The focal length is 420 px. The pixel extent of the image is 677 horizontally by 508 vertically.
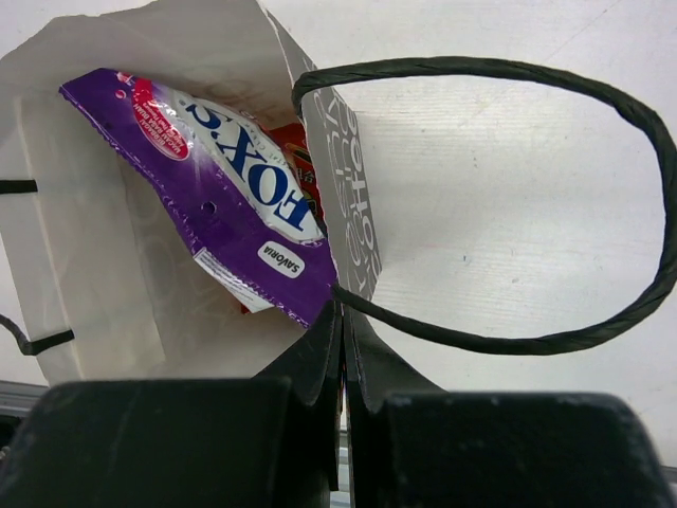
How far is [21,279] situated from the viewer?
0.605 ft

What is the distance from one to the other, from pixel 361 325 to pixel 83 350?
6.10 inches

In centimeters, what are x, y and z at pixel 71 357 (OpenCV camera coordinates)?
(-12.9, 4.5, 19.3)

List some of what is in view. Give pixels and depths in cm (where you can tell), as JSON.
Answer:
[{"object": "paper bag", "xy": [117, 243], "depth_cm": 22.2}, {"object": "cord handle", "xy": [669, 201]}, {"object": "purple packet", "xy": [227, 206], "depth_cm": 19.9}, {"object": "red-orange packet", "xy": [294, 148]}]

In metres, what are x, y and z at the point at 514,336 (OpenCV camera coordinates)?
(0.136, 0.061, 0.337)

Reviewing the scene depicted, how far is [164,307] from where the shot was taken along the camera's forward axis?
0.797ft

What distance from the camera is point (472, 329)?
1.123 ft

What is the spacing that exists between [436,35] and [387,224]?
5.67 inches

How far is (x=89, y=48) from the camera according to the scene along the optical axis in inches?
6.12

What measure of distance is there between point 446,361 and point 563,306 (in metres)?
0.102

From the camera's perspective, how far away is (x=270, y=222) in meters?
0.205

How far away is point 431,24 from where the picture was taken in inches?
11.87

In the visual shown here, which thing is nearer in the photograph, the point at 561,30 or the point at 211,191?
the point at 211,191

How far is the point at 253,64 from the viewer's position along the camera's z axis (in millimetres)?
178

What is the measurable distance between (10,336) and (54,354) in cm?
31.1

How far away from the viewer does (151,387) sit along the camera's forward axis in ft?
0.111

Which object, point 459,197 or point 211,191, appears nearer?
point 211,191

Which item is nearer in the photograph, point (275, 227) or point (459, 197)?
point (275, 227)
